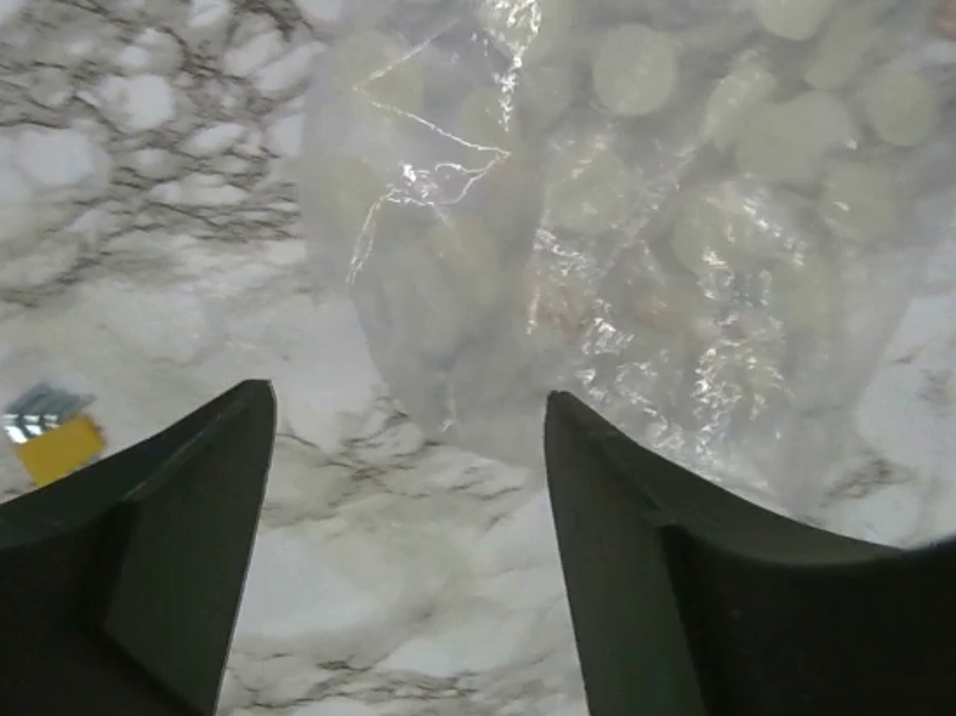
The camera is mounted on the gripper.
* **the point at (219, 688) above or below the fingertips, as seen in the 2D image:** below
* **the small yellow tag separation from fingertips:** 0.212 m
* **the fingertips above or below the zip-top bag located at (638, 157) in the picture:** below
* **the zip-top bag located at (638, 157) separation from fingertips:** 0.173 m
